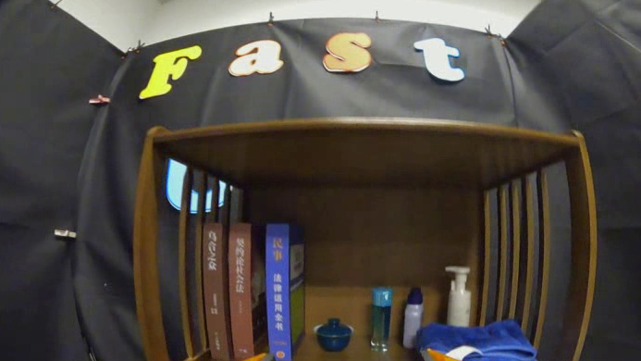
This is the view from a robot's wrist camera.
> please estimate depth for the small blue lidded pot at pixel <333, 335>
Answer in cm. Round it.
46 cm, roughly.
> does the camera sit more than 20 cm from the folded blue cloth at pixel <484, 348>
Yes
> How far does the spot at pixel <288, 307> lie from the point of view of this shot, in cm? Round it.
Somewhere near 44 cm.
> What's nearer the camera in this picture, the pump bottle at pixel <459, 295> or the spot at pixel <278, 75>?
The nearer one is the pump bottle at pixel <459, 295>.
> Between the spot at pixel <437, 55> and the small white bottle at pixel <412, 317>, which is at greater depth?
Farther: the spot at pixel <437, 55>
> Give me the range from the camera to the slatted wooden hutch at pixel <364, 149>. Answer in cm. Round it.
The slatted wooden hutch at pixel <364, 149> sits about 38 cm away.
